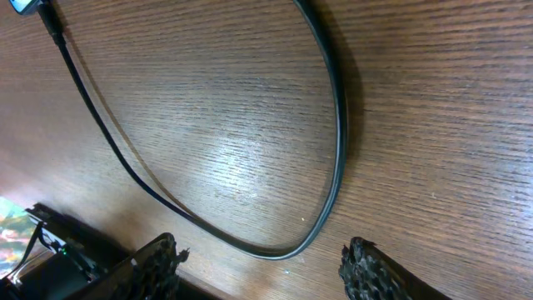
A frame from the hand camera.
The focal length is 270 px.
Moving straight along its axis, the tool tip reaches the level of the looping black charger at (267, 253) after 0.062 metres.
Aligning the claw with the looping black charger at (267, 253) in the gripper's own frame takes 0.002 metres right and 0.066 metres down.
